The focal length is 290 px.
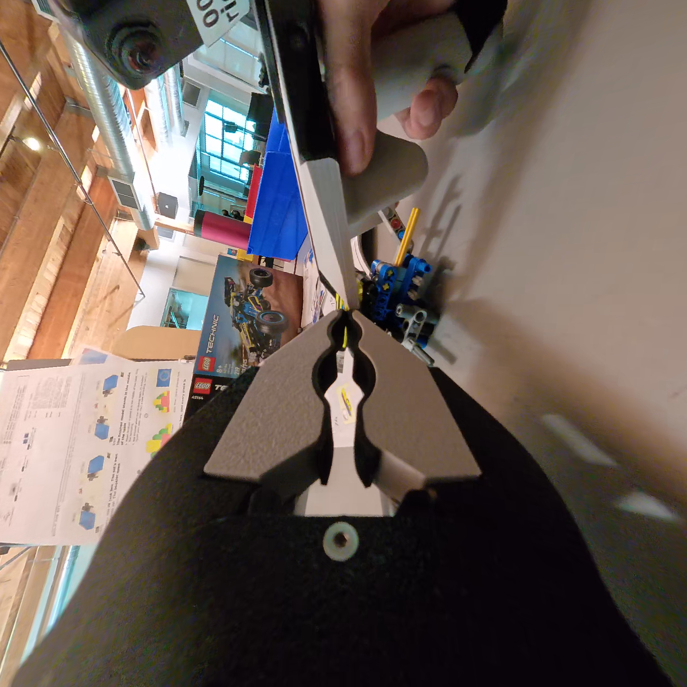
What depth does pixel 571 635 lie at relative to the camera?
40 mm

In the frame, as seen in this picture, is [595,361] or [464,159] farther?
[464,159]

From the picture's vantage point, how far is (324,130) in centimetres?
11.2

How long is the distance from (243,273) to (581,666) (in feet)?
1.582

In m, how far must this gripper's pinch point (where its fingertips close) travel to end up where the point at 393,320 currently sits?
0.031

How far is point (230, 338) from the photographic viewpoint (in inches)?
16.47

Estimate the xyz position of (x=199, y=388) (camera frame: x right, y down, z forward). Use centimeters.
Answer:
(-19.3, 6.0, 38.5)

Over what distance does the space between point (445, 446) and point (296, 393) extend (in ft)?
0.142

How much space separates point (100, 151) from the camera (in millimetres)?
4502

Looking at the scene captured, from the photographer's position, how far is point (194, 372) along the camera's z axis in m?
0.388

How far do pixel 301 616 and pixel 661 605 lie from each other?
90 millimetres

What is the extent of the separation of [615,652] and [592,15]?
0.631 feet

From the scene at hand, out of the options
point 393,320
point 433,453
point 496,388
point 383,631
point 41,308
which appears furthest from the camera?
point 41,308

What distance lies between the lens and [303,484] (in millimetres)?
72

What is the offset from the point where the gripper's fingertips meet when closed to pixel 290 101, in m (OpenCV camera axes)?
(-0.020, -0.075, -0.046)

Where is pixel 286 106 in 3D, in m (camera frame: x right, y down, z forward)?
(-0.023, -0.093, 0.113)

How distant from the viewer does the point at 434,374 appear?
0.308 feet

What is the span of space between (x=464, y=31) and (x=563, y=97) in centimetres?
6.0

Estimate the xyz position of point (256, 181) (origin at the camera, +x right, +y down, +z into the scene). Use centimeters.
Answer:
(-63.5, -118.6, 211.1)

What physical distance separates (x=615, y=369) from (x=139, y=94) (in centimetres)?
725.3

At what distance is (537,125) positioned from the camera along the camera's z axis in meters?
0.124

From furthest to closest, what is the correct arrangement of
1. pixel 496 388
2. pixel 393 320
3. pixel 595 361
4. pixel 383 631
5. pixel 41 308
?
pixel 41 308
pixel 393 320
pixel 496 388
pixel 595 361
pixel 383 631

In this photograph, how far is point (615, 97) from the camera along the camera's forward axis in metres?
0.098

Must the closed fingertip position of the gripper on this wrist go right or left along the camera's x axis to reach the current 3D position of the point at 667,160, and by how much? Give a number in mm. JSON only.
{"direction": "right", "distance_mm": 93}

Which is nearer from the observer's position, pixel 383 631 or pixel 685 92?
pixel 383 631

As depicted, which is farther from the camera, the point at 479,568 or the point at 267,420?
the point at 267,420

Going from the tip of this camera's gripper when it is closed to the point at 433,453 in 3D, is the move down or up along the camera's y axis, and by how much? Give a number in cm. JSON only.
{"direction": "down", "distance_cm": 4.1}
